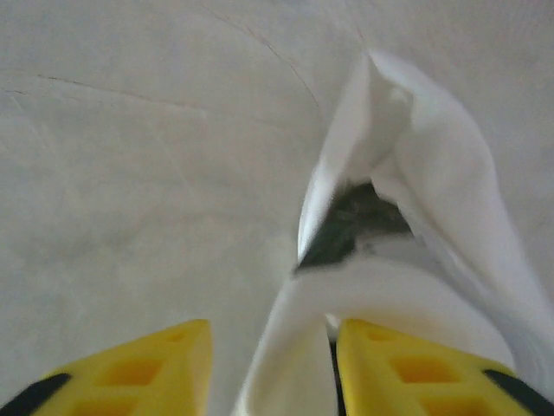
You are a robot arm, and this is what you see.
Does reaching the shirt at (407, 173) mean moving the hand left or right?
right
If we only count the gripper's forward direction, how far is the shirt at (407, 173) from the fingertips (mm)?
111
